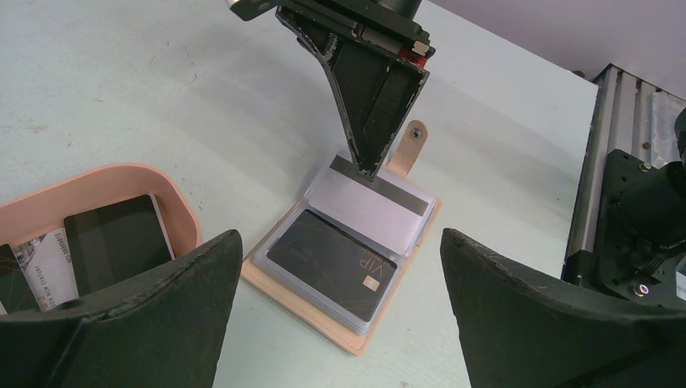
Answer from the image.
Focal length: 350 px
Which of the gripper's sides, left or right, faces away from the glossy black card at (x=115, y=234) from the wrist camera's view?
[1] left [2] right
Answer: 2
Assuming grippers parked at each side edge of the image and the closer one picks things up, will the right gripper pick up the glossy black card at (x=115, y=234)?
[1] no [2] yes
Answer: 1
